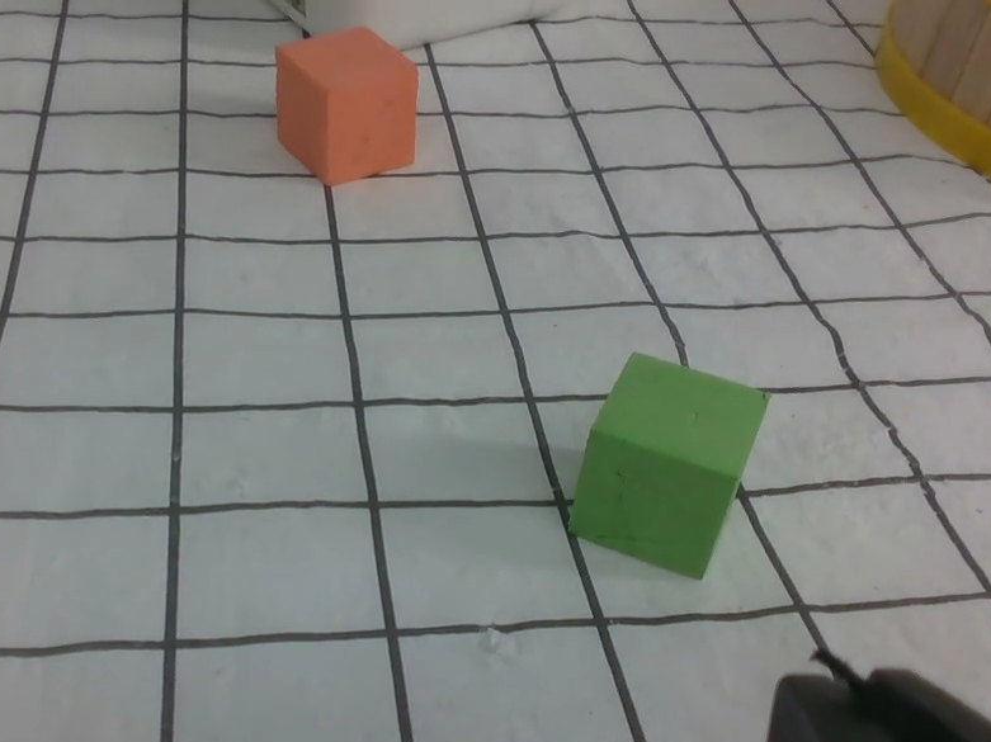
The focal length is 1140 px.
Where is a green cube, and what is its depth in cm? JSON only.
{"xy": [666, 466], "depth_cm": 25.9}
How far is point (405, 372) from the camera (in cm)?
32.8
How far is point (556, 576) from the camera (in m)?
0.276
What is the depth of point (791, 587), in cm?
27.8
